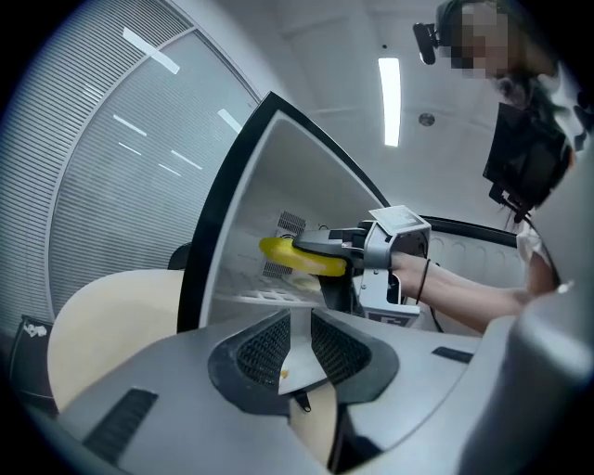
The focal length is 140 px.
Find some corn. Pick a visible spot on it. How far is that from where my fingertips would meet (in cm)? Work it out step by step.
Where the fingertips would meet: pixel (308, 302), depth ≈ 11.0 cm
Corn: pixel (302, 259), depth ≈ 19.4 cm
Ahead = object depth − fingertip depth = 19.4 − 11.0 = 8.4 cm
Right of the fingertips ≈ -0.3 cm
Down from the fingertips ≈ -2.3 cm
Total distance = √(ahead² + right² + down²) = √(8.4² + (-0.3)² + (-2.3)²) = 8.7 cm
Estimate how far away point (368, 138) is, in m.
2.076
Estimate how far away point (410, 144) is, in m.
1.784
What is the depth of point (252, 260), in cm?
33.8
